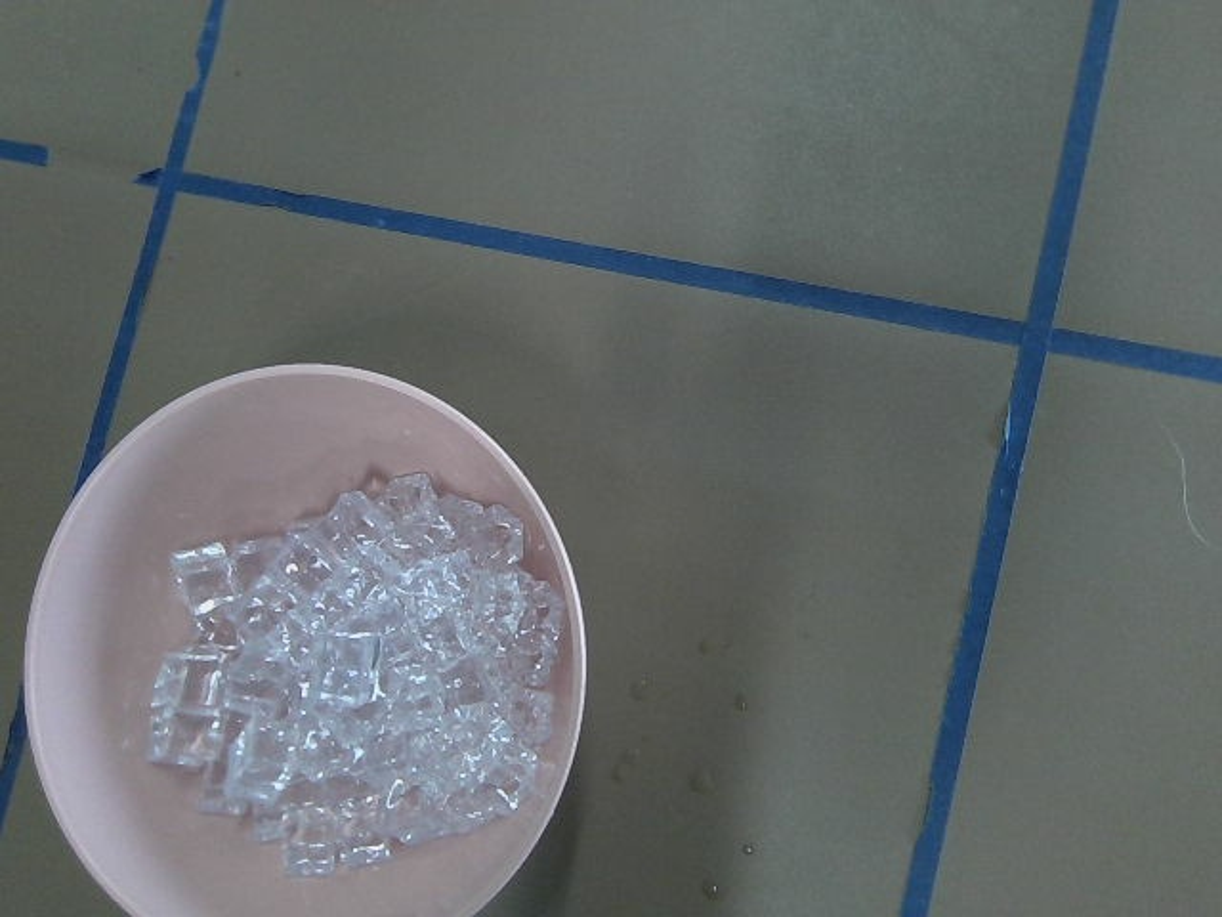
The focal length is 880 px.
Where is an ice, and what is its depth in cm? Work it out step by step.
Location: (358, 702)
Endpoints: (301, 522), (413, 844)
Size in the image = sqrt((413 - 301)**2 + (844 - 522)**2) = 341 px
Actual size ~ 13.3 cm
Distance from the camera = focal length * actual size / size in the image = 880 * 13.3 / 341 = 34.3 cm
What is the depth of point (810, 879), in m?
0.35
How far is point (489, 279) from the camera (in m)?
0.40
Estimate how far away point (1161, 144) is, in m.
0.36
